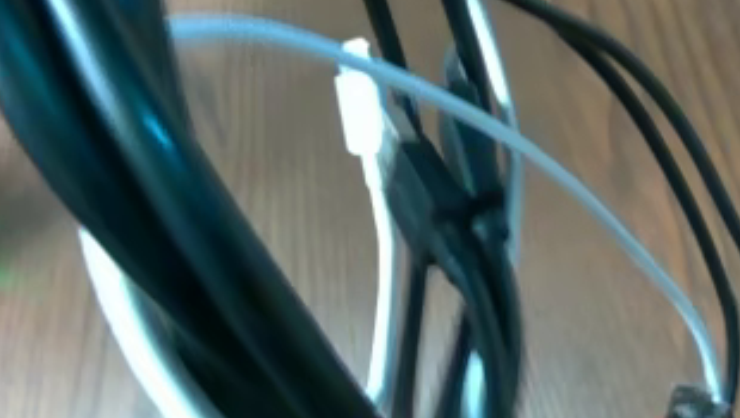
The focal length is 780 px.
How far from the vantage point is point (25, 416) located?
0.40 metres

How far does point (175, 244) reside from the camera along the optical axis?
6.6cm

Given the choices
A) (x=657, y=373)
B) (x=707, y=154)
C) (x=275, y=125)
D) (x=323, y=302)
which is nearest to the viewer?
(x=657, y=373)

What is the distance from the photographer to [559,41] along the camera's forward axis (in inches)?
14.42

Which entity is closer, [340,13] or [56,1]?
[56,1]

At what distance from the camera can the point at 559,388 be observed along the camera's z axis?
11.32 inches

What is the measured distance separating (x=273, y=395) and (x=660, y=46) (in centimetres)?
31.7

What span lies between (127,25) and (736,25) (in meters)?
0.33

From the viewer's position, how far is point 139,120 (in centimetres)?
6.3

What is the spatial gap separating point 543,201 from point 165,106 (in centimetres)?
28.0

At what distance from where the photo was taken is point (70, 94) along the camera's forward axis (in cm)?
6.4

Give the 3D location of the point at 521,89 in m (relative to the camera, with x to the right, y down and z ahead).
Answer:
(0.073, -0.057, 0.363)

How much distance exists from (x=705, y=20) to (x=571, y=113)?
0.08 m

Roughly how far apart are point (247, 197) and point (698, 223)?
0.22 meters

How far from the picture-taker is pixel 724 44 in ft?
1.07

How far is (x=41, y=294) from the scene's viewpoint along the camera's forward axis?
43.6 centimetres

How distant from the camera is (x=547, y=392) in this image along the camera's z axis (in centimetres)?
28.9

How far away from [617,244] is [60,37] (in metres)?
0.27

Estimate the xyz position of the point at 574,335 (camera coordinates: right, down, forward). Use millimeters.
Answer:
(80, 49, 294)

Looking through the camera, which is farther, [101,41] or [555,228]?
[555,228]

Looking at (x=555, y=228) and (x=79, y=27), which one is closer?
(x=79, y=27)

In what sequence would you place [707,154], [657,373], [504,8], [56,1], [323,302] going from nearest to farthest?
[56,1] < [657,373] < [707,154] < [323,302] < [504,8]

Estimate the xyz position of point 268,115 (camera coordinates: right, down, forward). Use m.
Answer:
(-0.052, -0.050, 0.428)
